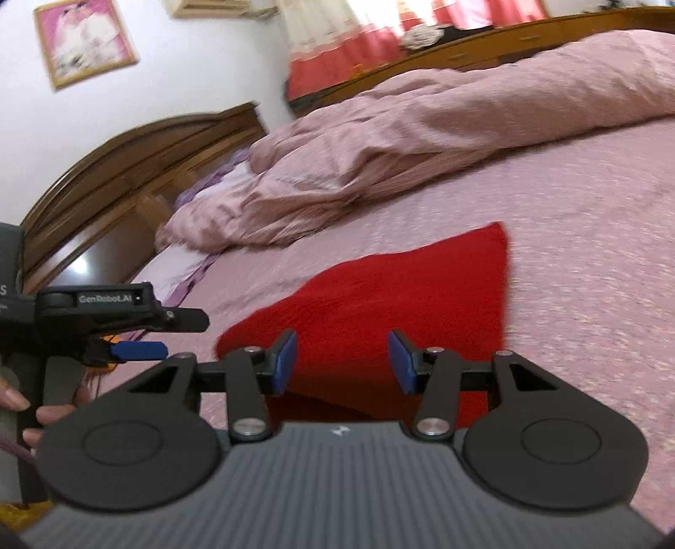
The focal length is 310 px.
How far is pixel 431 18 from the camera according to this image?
1.931m

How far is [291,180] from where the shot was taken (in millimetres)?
709

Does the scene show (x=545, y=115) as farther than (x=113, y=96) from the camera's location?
No

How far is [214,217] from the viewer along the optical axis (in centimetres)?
87.9

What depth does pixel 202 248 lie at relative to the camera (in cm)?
94.7

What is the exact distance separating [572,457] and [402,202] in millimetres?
593

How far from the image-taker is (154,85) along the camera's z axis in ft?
4.489

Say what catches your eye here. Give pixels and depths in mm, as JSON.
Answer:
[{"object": "wooden headboard", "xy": [106, 186], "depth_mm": 1098}]

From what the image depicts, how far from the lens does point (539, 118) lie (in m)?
0.466

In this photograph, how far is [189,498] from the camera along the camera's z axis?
0.115ft

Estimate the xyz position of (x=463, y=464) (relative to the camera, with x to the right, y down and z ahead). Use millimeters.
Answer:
(22, 37, 46)

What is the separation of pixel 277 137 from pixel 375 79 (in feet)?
4.661

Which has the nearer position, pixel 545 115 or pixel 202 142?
pixel 545 115

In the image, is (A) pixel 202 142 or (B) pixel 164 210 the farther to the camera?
(A) pixel 202 142

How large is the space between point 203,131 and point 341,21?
4.958 ft

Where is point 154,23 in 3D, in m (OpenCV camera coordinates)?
(-1.221, -1.548, 1.317)

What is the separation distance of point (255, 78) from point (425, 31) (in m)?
1.373

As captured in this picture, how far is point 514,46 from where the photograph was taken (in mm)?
1532
